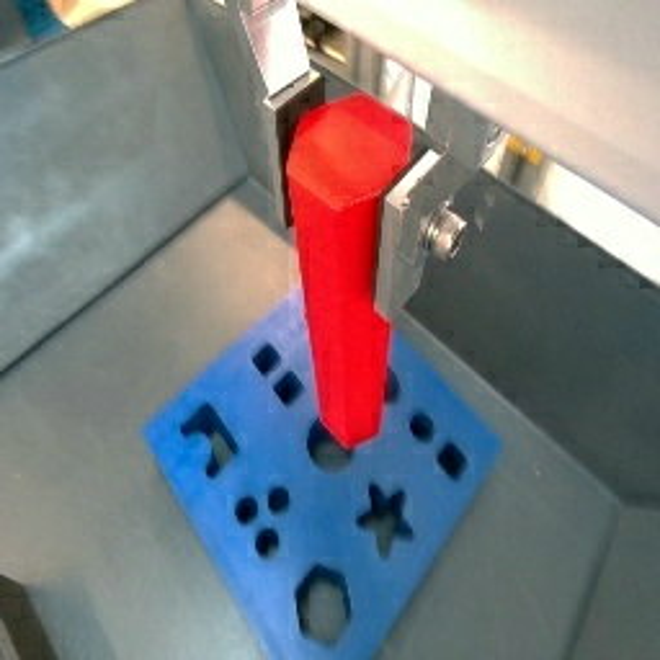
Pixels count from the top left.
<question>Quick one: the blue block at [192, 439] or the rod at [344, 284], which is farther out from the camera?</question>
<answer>The blue block is deeper.</answer>
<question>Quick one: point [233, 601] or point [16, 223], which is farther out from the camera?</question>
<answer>Point [16, 223] is deeper.</answer>
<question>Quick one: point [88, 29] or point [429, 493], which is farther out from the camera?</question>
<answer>Point [88, 29] is deeper.</answer>
